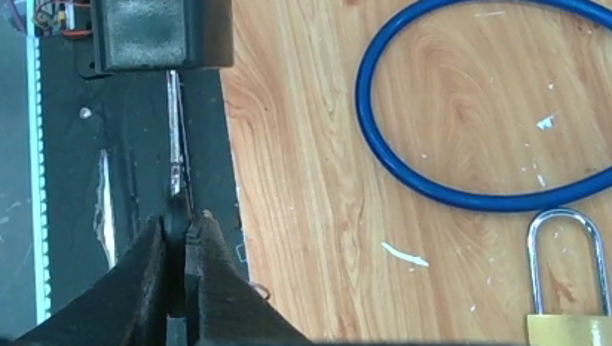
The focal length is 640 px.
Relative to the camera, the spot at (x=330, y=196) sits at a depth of 18.8 in.
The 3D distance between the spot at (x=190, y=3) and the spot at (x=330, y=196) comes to 14.5 in.
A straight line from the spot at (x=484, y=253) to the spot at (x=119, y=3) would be 15.2 in long.
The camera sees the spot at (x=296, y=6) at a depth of 20.6 in.
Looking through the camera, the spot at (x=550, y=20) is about 19.6 in away.
